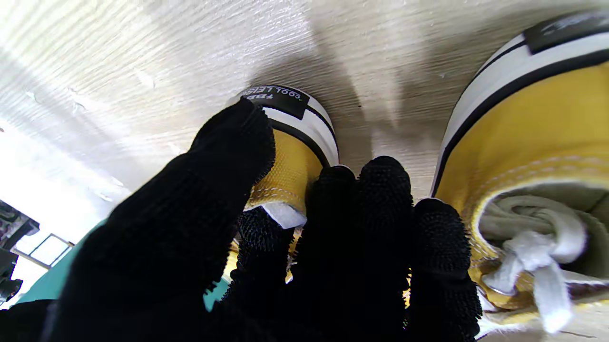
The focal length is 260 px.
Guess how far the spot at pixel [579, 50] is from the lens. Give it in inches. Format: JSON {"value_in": 2.7}
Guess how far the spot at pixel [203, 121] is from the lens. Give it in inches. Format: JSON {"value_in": 6.7}
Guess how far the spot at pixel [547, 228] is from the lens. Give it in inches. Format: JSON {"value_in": 3.6}
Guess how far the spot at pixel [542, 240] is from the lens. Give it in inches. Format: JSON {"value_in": 3.2}
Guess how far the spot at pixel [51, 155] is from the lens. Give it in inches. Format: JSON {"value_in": 12.3}
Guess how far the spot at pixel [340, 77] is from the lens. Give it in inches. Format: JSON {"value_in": 4.6}
